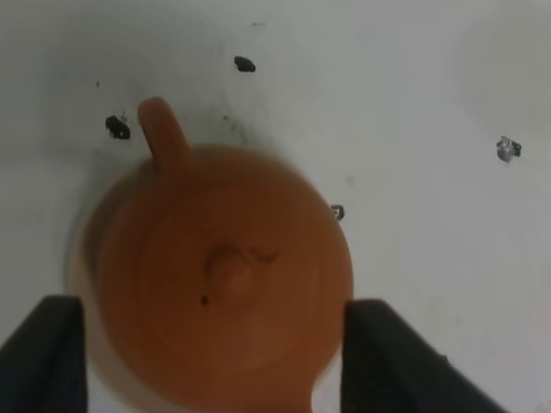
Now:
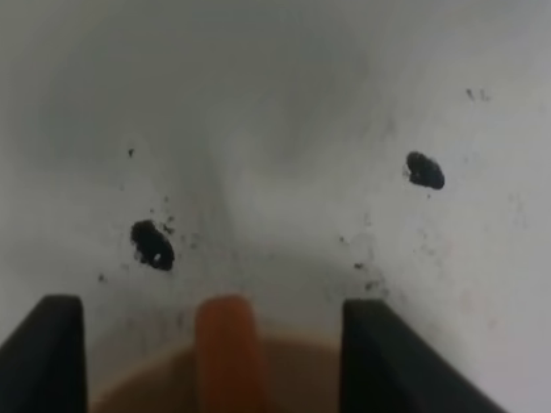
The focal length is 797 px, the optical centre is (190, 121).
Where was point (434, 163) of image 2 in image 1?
[248, 60]
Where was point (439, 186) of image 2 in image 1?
[253, 70]
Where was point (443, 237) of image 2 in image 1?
[263, 94]
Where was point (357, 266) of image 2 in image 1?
[224, 117]
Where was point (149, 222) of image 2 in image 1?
[113, 117]
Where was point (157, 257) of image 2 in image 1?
[121, 133]
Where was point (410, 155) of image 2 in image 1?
[235, 58]
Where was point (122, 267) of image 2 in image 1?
[104, 142]
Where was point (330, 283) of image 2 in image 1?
[212, 129]
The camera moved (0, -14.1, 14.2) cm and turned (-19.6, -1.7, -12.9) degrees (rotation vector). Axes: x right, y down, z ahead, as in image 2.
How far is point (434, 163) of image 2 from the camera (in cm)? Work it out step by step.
Match in image 1: (248, 60)
Lens distortion: small
With the camera's turn undone = (248, 60) rotated by (19.6, 1.7, 12.9) degrees = (324, -212)
Parallax in y = -212 - 163 = -375 px
Pixels from centre = -212 - 121 = -333 px
Depth = (focal length · move down - pixels from centre · move ahead) / parallax = (797 · (-14.1) - (-333) · 14.2) / (-375) = (-11237.7 - (-4728.6)) / (-375) = -6509.1 / (-375) = 17.4 cm
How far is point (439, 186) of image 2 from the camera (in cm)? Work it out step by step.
Match in image 1: (253, 70)
Lens distortion: small
With the camera's turn undone = (253, 70) rotated by (19.6, 1.7, 12.9) degrees = (326, -199)
Parallax in y = -199 - 186 = -385 px
Pixels from centre = -199 - 121 = -320 px
Depth = (focal length · move down - pixels from centre · move ahead) / parallax = (797 · (-14.1) - (-320) · 14.2) / (-385) = (-11237.7 - (-4544)) / (-385) = -6693.7 / (-385) = 17.4 cm
